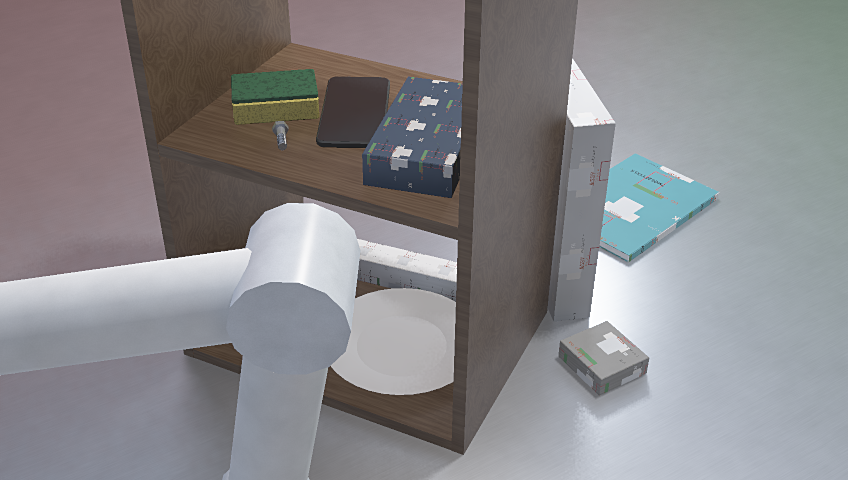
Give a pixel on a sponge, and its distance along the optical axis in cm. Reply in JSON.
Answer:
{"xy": [274, 96], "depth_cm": 114.7}

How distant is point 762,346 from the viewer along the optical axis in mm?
1339

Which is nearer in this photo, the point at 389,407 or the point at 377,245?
the point at 389,407

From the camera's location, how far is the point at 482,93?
0.920 metres

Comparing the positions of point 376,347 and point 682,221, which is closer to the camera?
point 376,347

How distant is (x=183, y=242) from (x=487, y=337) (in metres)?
0.379

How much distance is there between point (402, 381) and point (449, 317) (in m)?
0.131

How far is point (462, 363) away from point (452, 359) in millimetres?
175

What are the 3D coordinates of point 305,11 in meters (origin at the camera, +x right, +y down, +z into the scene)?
(-0.249, -0.481, 2.173)

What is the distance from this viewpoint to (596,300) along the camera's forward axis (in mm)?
1413

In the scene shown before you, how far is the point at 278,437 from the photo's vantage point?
78.9cm

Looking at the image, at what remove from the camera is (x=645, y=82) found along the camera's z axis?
1925mm

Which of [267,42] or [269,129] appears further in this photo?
[267,42]

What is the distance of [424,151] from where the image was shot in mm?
1045

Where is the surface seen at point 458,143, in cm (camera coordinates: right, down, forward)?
(3.5, -9.9, 105.8)

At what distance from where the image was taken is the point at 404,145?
3.458 feet

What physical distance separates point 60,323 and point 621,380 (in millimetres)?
759

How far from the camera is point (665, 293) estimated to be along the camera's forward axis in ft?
4.677

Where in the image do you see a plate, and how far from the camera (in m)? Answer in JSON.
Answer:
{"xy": [400, 342], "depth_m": 1.313}
